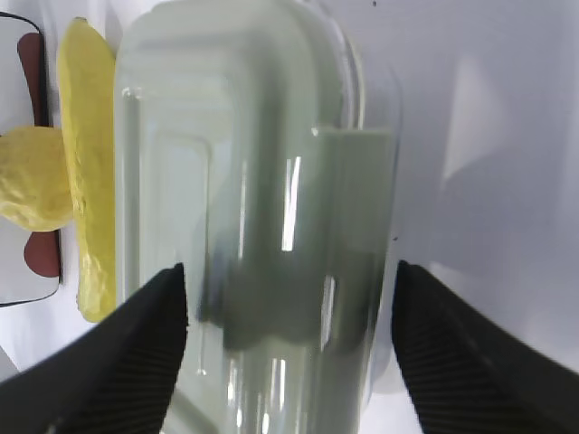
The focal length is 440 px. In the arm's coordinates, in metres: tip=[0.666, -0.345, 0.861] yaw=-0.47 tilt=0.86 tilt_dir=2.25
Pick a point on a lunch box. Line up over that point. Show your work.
Lunch box: pixel (254, 181)
Spot straight below the gripper: (287, 293)
Gap right in the picture ≈ 0.003 m
Gap up in the picture ≈ 0.032 m
Picture right, in the arm's axes = (cos(yaw), sin(yaw)) = (cos(-0.47), sin(-0.47)) = (0.892, -0.453)
Picture up, in the arm's axes = (-sin(yaw), cos(yaw)) = (0.453, 0.892)
Move = gap right × picture right + gap up × picture up = 0.003 × (0.892, -0.453) + 0.032 × (0.453, 0.892) = (0.017, 0.027) m
Target = tip + move = (0.666, -0.345) + (0.017, 0.027) = (0.683, -0.318) m
Length of the move = √(0.017² + 0.027²) = 0.032 m
Lined up before the move (within 0.02 m)? 0.032 ≥ 0.02, so no
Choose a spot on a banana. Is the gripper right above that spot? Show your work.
Banana: pixel (86, 181)
Spot straight below the gripper: (287, 293)
Gap right in the picture ≈ -0.175 m
Gap up in the picture ≈ 0.021 m
Picture right, in the arm's axes = (cos(yaw), sin(yaw)) = (cos(-0.47), sin(-0.47)) = (0.892, -0.453)
Picture up, in the arm's axes = (-sin(yaw), cos(yaw)) = (0.453, 0.892)
Move = gap right × picture right + gap up × picture up = -0.175 × (0.892, -0.453) + 0.021 × (0.453, 0.892) = (-0.147, 0.098) m
Target = tip + move = (0.666, -0.345) + (-0.147, 0.098) = (0.519, -0.247) m
Length of the move = √((-0.147)² + 0.098²) = 0.177 m
Lined up (within 0.02 m)? 0.177 ≥ 0.02, so no
